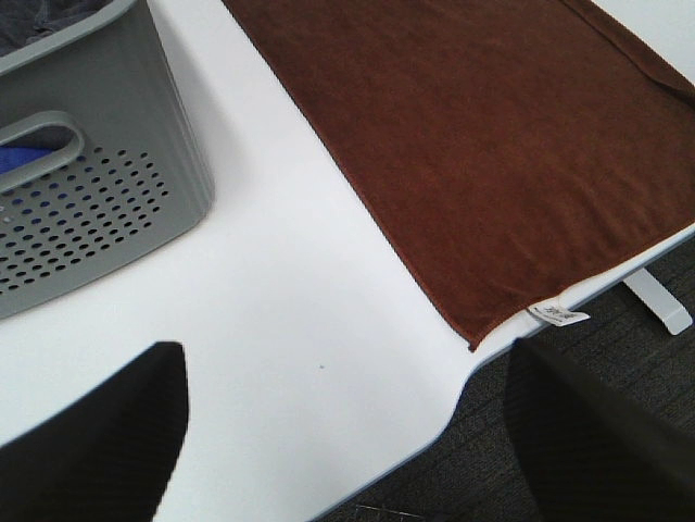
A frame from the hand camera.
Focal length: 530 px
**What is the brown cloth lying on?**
A white tabletop

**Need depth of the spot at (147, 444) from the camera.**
9.8cm

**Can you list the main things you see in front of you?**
Grey basket, brown cloth, white table, dark floor

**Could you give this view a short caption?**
Brown towel spread out beside a laundry basket

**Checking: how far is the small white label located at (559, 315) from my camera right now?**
37.5cm

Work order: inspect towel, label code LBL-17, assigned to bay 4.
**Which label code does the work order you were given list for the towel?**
The work order lists label code LBL-17 for the towel.

